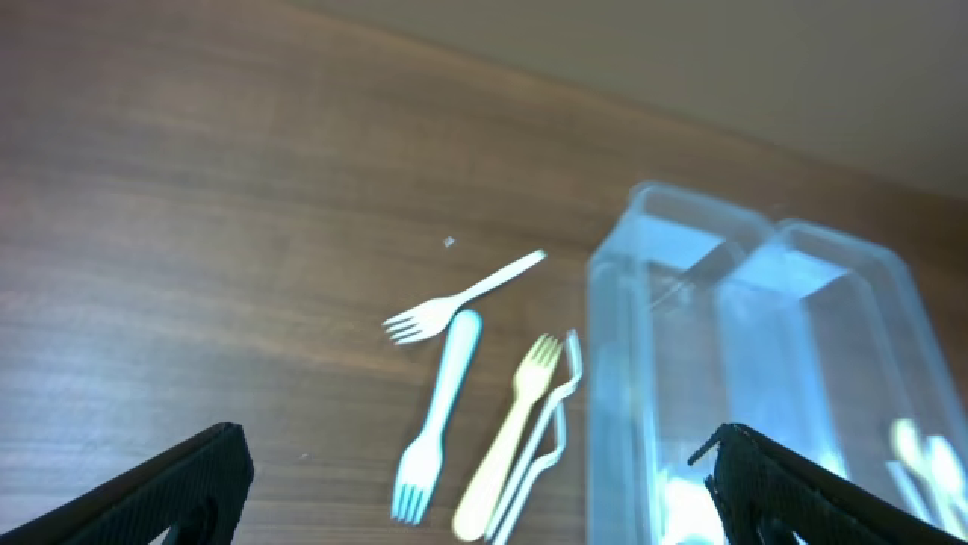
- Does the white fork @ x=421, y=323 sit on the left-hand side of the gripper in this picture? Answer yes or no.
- yes
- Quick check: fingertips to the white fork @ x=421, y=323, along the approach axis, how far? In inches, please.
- 10.1 in
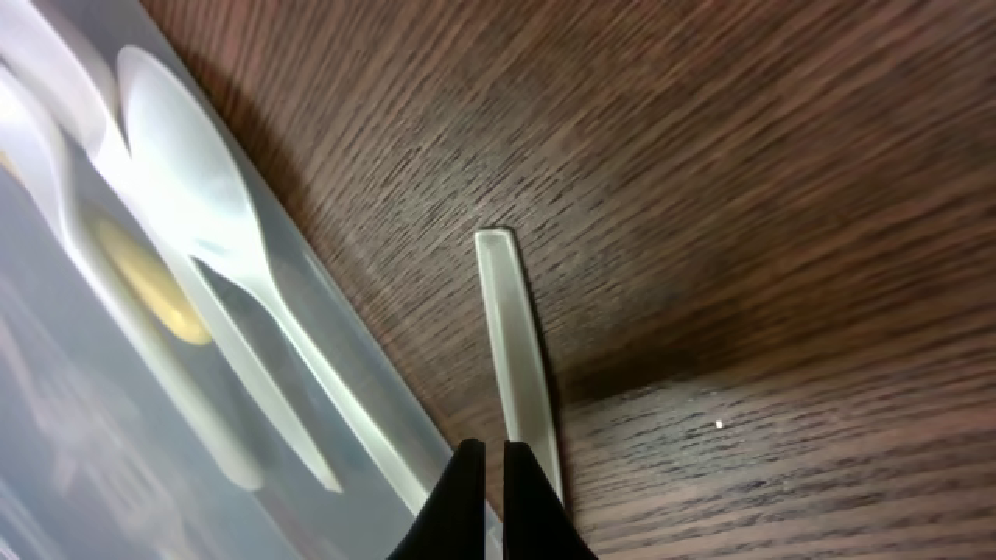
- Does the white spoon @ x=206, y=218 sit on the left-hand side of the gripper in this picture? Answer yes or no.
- yes
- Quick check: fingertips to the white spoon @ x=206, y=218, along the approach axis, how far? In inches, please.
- 1.6 in
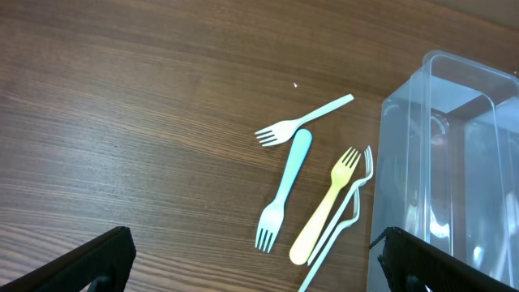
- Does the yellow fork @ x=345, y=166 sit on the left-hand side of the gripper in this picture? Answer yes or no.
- no
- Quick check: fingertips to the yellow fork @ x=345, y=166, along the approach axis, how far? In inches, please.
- 8.8 in
